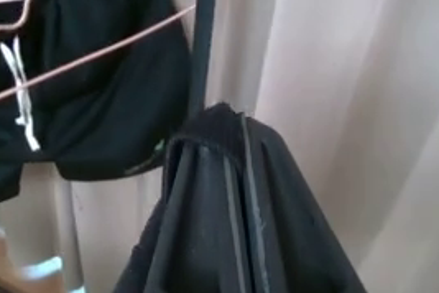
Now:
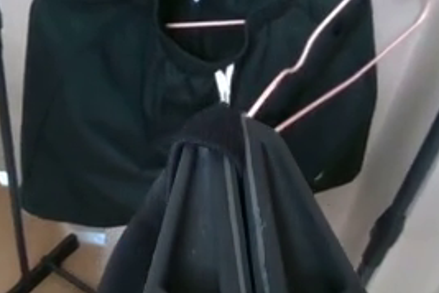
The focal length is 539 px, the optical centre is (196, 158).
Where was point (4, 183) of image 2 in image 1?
out of view
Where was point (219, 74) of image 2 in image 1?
[5, 49]
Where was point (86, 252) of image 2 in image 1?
out of view
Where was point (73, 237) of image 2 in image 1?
out of view
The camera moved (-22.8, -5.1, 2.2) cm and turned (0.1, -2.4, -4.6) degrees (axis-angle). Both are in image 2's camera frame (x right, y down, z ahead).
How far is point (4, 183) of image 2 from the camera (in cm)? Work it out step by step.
Match in image 1: out of view, so can't triangulate
Depth by eye ≈ 177.5 cm
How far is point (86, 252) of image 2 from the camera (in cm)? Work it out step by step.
Match in image 1: out of view, so can't triangulate
Depth by eye ≈ 160.8 cm
